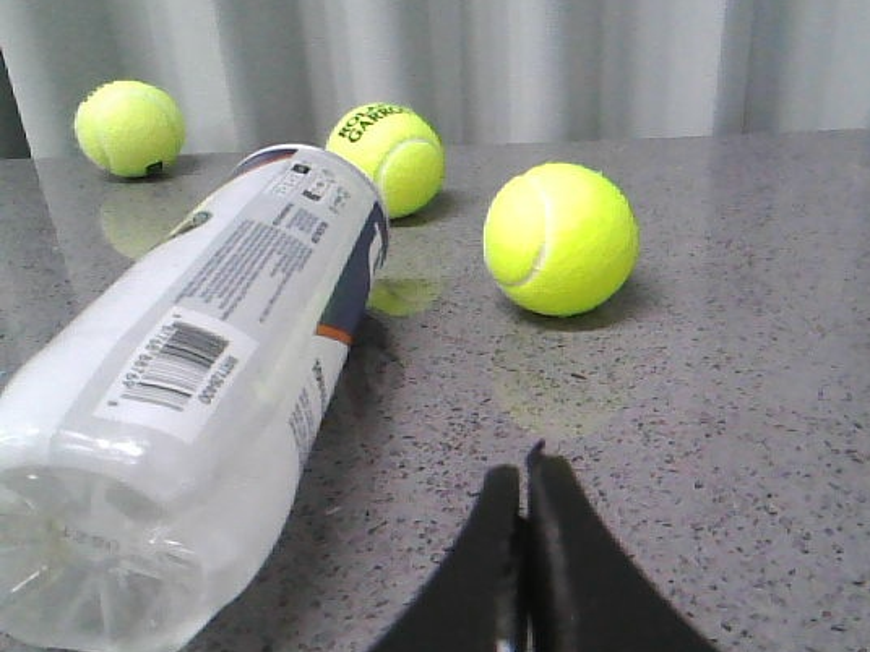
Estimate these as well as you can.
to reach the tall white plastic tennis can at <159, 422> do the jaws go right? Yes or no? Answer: No
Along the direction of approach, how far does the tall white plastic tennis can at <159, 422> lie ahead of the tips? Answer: 57 mm
